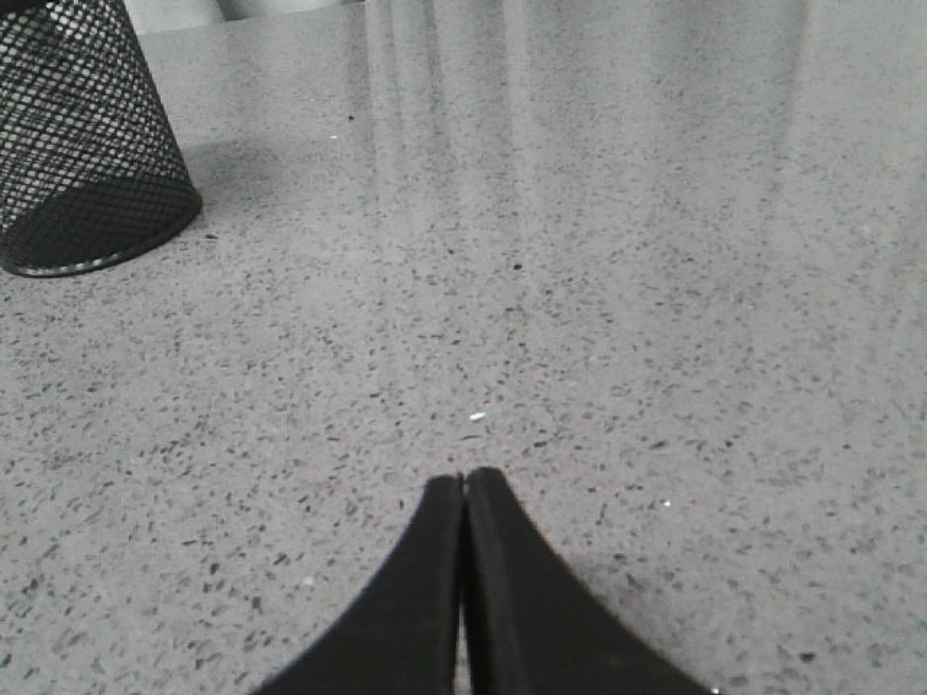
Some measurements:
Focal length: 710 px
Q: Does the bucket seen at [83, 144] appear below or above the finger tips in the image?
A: Above
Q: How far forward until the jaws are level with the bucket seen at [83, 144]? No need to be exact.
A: 0.18 m
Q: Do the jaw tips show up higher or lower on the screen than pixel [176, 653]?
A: Higher
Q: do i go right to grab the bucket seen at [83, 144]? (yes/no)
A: No
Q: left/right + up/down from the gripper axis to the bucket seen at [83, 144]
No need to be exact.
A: Left 0.14 m; up 0.04 m
